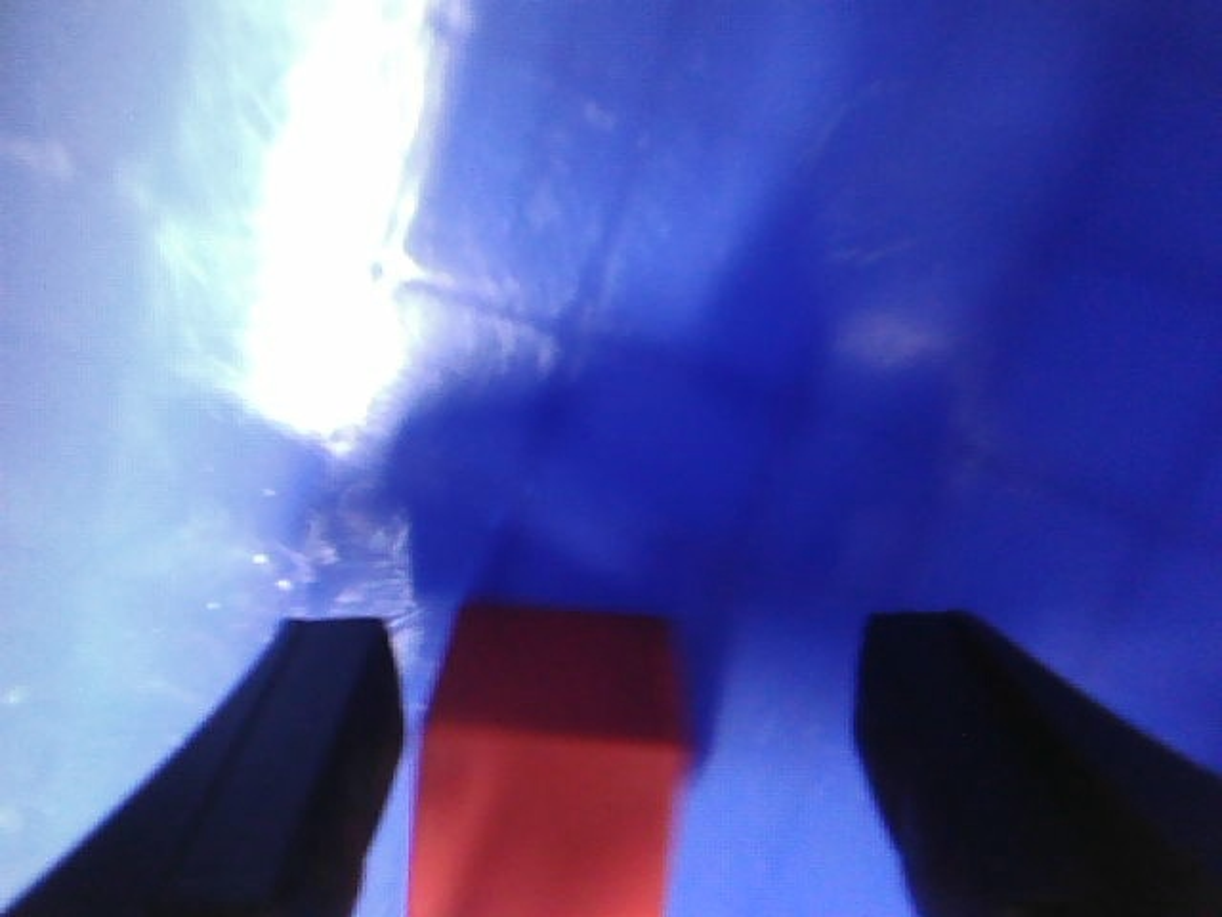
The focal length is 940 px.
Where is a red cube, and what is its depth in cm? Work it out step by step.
Pixel: (550, 755)
Edges: (421, 755), (683, 781)
Size in pixels = √((683 - 421)² + (781 - 755)²) = 263 px
Physical size ≈ 3.3 cm
Depth = focal length × physical size / size in pixels = 940 × 3.3 / 263 = 11.8 cm
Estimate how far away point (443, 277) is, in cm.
14.7
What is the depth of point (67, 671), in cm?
15.6
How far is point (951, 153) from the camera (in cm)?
14.7
